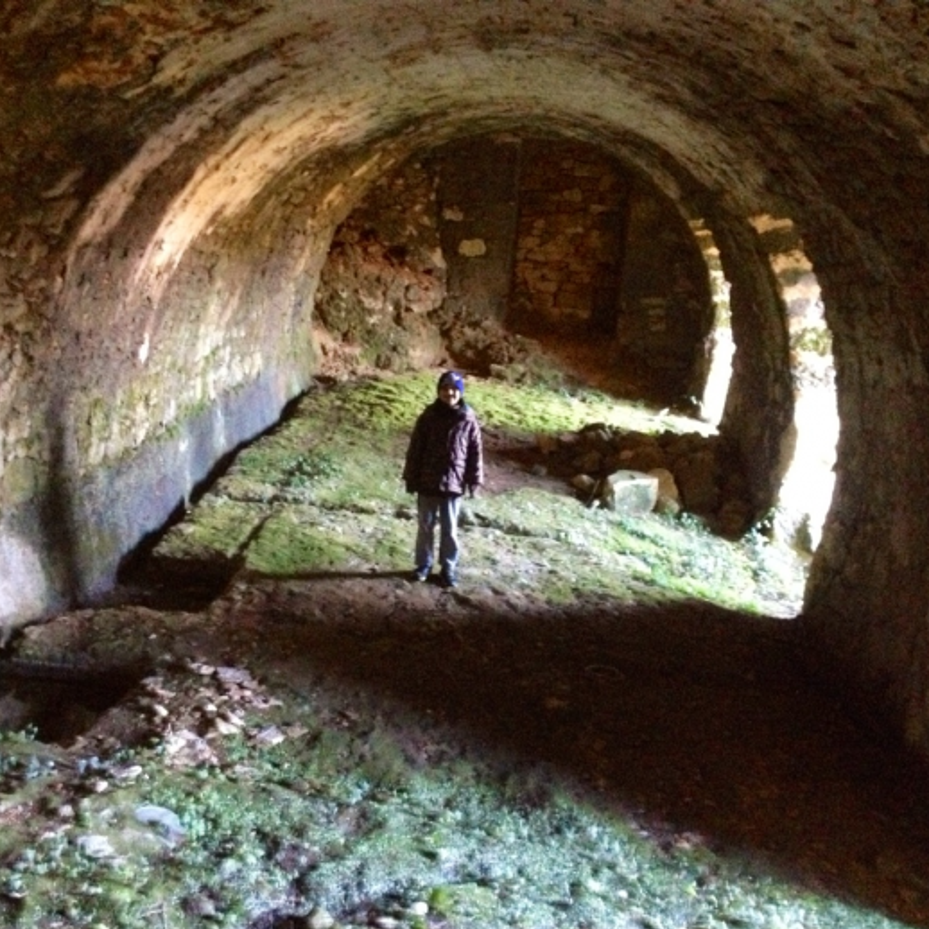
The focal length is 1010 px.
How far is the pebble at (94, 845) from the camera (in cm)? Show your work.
Edge pixels: (79, 846), (113, 846)
True size ≈ 11.2 cm
Size in the image = 113 - 79 = 34 px
Depth = focal length × true size / size in the image = 1010 × 11.2 / 34 = 332.7 cm
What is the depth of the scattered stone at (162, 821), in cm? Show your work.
Edge pixels: (137, 806), (183, 835)
True size ≈ 18.6 cm
Size in the image = √((183 - 137)² + (835 - 806)²) = 54 px
Depth = focal length × true size / size in the image = 1010 × 18.6 / 54 = 347.9 cm
